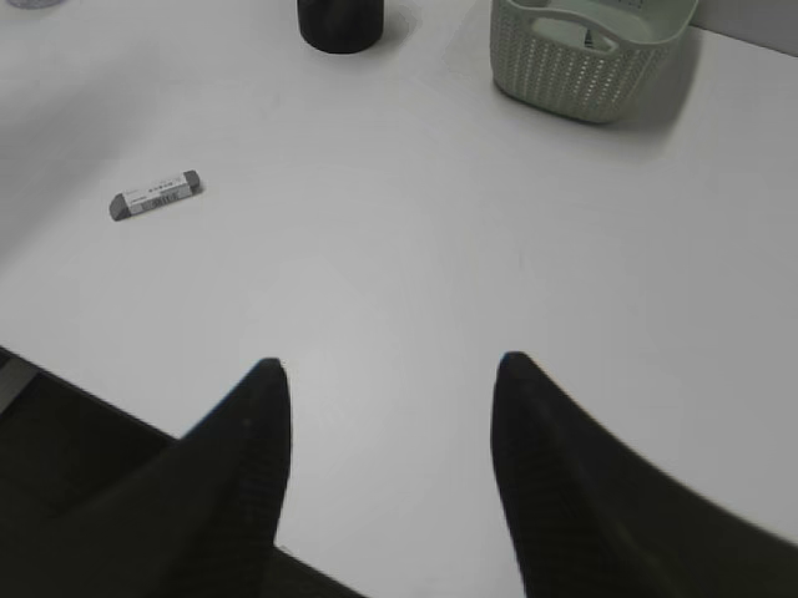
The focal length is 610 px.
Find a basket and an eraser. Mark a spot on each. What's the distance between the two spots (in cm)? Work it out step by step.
Basket: at (580, 75), depth ≈ 47.3 cm
Eraser: at (156, 194), depth ≈ 43.8 cm
Difference in the image plane ≈ 32.6 cm
Depth difference = 47.3 − 43.8 = 3.5 cm
Distance = √(difference in the image plane² + depth difference²) = √(32.6² + 3.5²) = 32.8 cm
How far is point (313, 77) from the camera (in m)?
0.532
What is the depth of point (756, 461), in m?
0.358
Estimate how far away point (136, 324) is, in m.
0.391
